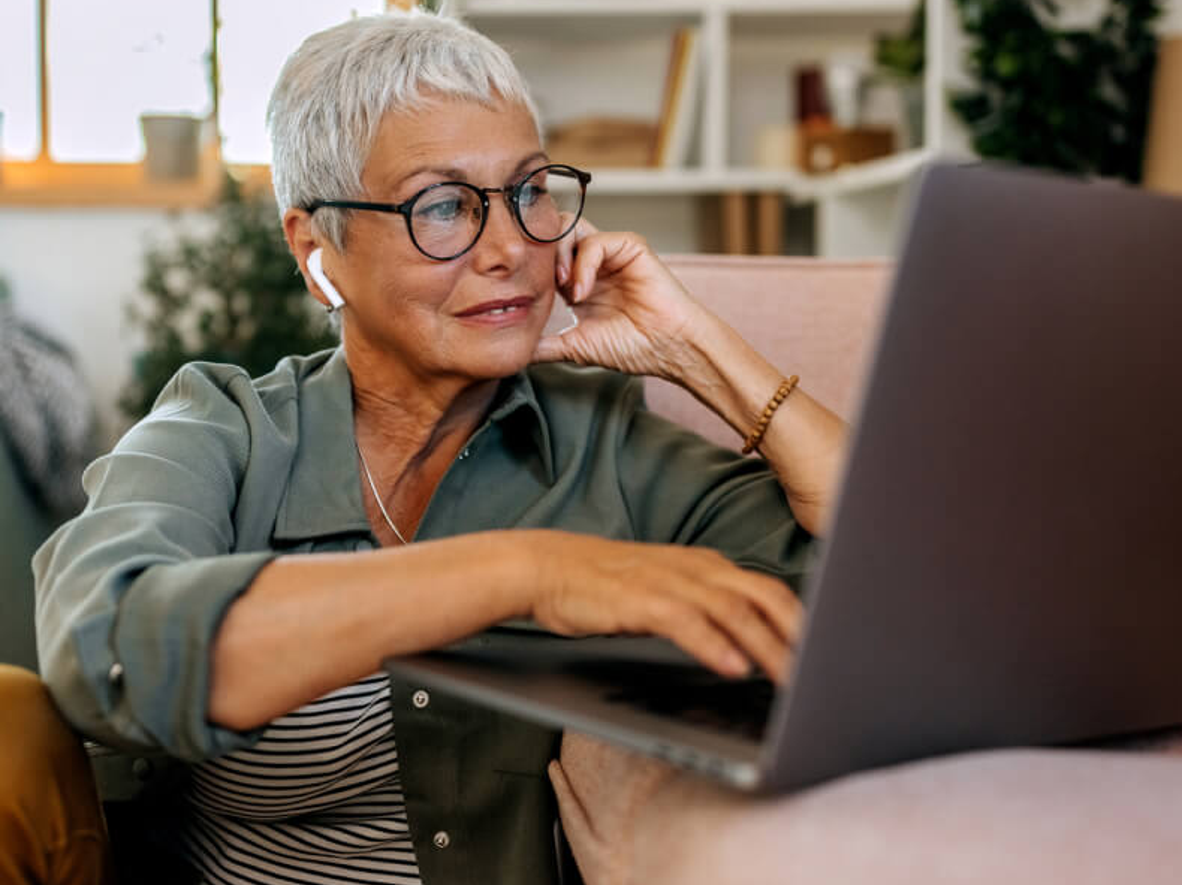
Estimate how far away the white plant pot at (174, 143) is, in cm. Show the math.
Endpoints: (171, 113), (171, 182)
Real size ~ 18.4 cm
Apparent size = 182 - 113 = 69 px
Focal length ~ 1340 px
Distance = focal length * real size / apparent size = 1340 * 18.4 / 69 = 357.3 cm
